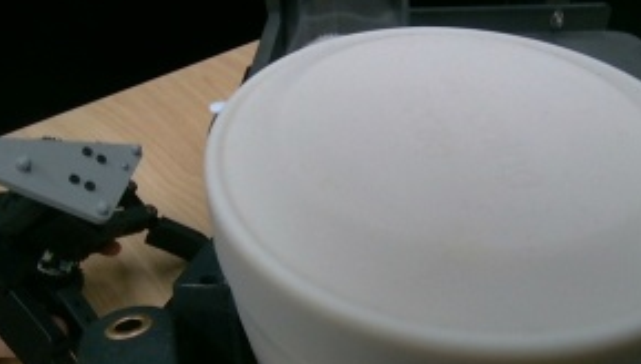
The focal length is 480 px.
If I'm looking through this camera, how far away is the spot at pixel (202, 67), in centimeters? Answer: ~50.6 cm
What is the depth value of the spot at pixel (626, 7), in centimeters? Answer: ~180.9 cm
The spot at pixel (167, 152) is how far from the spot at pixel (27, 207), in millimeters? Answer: ~180 mm
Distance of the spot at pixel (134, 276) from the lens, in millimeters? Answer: ~287 mm
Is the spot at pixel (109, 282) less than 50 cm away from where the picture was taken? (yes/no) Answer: Yes
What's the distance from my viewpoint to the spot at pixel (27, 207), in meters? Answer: ~0.220 m
